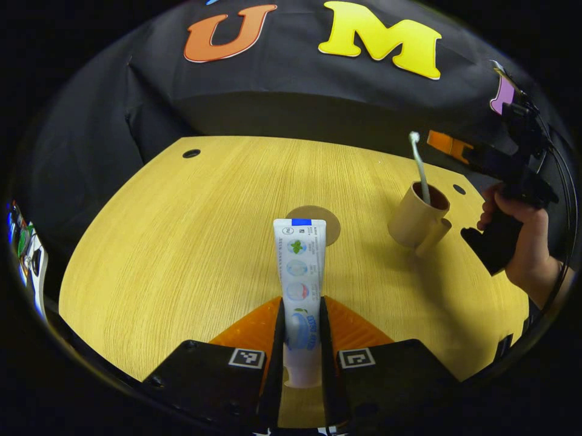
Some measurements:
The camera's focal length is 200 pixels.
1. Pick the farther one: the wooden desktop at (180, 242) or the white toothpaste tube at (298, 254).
The wooden desktop
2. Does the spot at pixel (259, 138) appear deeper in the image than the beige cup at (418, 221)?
Yes
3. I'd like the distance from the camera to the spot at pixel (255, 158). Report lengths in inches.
17.8 in
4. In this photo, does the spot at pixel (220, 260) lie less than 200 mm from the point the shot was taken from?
No
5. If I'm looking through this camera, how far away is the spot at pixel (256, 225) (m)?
0.301 m
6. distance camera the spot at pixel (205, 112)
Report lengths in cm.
48.8 cm
